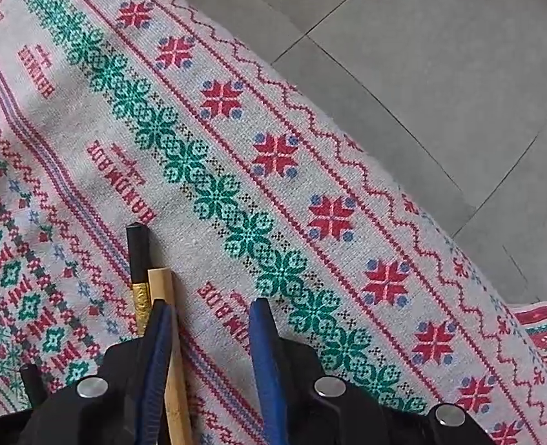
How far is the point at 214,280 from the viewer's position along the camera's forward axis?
0.136 meters

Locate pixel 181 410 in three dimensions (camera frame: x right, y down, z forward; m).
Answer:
(-0.032, 0.069, 0.131)

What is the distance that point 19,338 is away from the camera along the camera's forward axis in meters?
0.142

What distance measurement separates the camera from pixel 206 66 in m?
0.139

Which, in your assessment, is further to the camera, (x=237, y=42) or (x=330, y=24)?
(x=330, y=24)

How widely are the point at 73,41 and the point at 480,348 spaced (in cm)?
20.3

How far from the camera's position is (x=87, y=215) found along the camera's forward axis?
14.1 centimetres

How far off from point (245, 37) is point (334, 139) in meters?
0.393

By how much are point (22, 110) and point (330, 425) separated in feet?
0.541

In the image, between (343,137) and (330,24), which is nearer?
(343,137)

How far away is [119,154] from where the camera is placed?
14.0cm

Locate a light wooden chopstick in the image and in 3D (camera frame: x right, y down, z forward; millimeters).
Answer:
(181,409), at (-31, 69, 132)

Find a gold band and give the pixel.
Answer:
(142, 303)

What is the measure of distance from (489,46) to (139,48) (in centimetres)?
48.9

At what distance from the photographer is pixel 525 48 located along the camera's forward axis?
1.431ft

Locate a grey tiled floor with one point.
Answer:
(475,15)

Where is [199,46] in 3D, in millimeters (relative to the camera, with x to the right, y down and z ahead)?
(-27, -67, 140)

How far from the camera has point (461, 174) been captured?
17.44 inches

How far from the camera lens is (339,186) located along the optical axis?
134 mm
